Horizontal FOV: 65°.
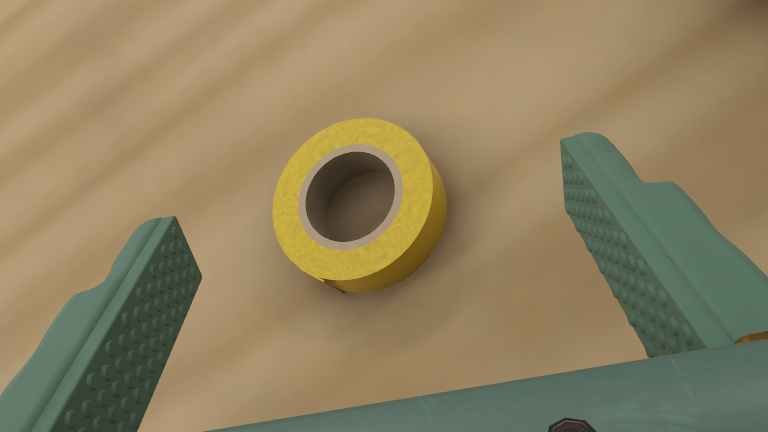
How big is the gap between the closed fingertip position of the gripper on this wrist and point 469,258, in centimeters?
7.0

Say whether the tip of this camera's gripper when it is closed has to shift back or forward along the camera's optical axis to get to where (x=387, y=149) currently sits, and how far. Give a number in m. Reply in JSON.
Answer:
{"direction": "forward", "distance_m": 0.064}

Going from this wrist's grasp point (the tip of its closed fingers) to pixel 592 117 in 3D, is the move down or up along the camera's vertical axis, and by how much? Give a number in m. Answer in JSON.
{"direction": "up", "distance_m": 0.034}

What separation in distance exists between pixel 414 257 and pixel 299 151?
62mm

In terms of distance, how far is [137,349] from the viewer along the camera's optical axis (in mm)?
122

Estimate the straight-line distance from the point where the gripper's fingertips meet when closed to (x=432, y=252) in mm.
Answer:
70

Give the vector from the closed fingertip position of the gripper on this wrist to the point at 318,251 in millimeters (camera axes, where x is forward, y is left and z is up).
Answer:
(60, 20, -14)

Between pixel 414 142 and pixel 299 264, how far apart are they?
0.059 m

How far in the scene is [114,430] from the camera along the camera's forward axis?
0.109m

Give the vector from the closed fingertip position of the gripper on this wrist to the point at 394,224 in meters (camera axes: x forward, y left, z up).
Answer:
(0.053, -0.007, -0.004)

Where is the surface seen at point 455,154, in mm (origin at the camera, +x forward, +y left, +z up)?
(228, -27, 23)

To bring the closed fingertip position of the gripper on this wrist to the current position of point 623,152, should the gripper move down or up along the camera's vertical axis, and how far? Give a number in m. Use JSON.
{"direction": "up", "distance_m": 0.021}

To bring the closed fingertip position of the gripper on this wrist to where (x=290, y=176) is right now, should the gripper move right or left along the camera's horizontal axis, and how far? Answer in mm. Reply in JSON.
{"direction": "left", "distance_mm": 32}

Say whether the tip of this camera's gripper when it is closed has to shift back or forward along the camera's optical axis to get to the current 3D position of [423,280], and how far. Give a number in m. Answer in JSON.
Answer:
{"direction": "forward", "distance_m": 0.063}

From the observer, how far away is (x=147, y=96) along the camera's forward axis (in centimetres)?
29.7

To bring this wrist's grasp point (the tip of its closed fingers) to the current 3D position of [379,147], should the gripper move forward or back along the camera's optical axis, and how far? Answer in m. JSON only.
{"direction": "forward", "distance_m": 0.065}

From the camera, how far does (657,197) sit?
0.111 meters

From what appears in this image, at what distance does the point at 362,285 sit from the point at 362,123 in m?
0.060

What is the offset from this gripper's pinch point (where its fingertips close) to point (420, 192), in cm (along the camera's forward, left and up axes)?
(5.4, -1.6, 0.7)

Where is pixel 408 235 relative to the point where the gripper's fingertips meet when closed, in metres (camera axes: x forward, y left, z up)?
(0.050, -0.012, -0.008)
